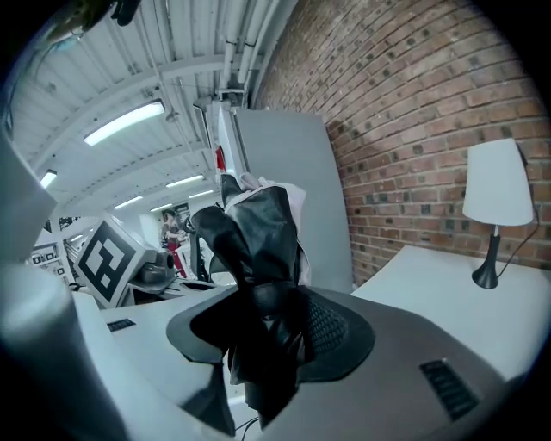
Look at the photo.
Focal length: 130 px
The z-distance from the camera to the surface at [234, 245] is 3.5 in.
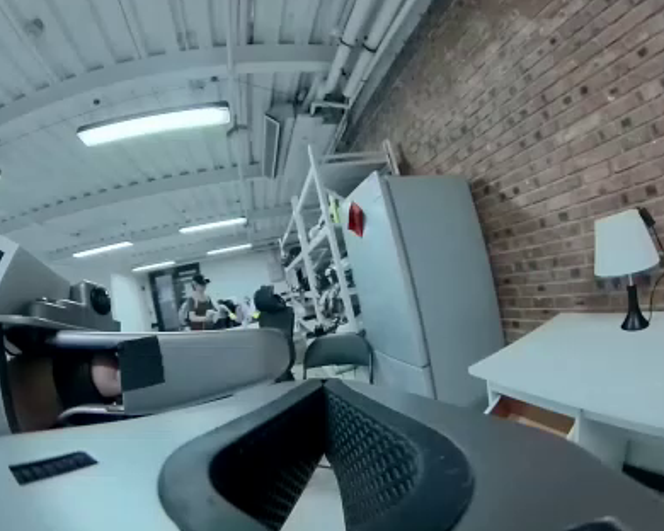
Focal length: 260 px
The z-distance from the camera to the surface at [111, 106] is 60.2 in.
